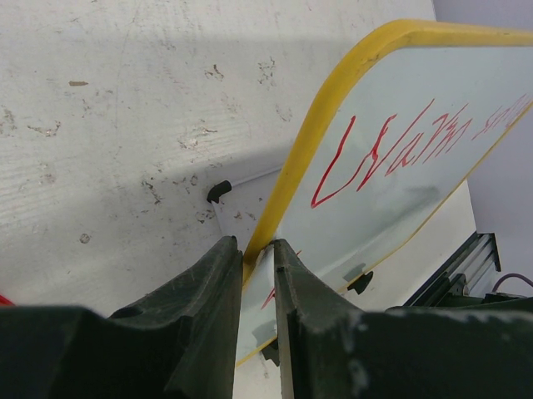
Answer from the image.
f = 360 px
- am I lined up on the whiteboard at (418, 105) to within 5 centimetres
Return JSON.
- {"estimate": false}
- Tell me whether the jaws would still fall short of the whiteboard once pushed 8 centimetres along their axis. Return JSON.
- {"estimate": false}
